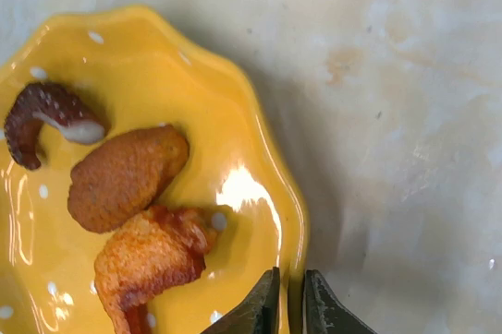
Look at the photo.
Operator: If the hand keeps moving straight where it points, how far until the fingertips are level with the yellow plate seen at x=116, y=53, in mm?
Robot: Estimated 87 mm.
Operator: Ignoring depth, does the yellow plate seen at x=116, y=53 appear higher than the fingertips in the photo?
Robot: Yes.
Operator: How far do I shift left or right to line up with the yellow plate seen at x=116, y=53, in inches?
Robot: My estimate is 3.0 in to the left.
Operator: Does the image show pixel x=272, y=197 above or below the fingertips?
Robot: In the image, pixel x=272, y=197 is above the fingertips.
